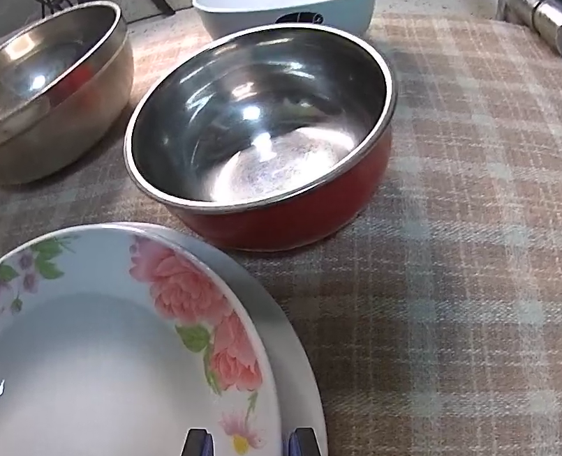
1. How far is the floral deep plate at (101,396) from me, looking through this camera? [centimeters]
15.0 centimeters
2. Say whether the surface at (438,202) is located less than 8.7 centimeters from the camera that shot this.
no
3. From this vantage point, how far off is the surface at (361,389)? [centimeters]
15.0 centimeters
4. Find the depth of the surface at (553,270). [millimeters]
168 millimeters
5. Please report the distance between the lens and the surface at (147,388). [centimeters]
14.7 centimeters
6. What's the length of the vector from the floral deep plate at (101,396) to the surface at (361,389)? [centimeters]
10.2 centimeters
